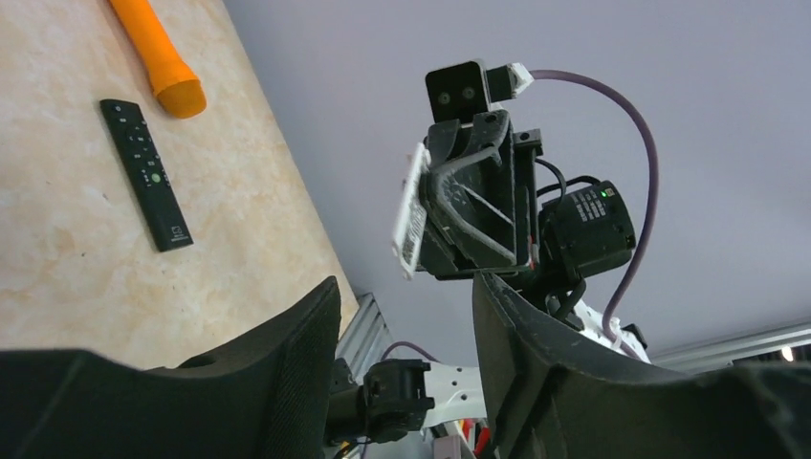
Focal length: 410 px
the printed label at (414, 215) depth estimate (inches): 6.4
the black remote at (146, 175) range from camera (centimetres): 39.1
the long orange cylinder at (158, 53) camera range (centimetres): 43.6
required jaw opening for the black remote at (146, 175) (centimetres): 3.5
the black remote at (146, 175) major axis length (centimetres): 15.0
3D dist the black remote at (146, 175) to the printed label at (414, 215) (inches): 13.6
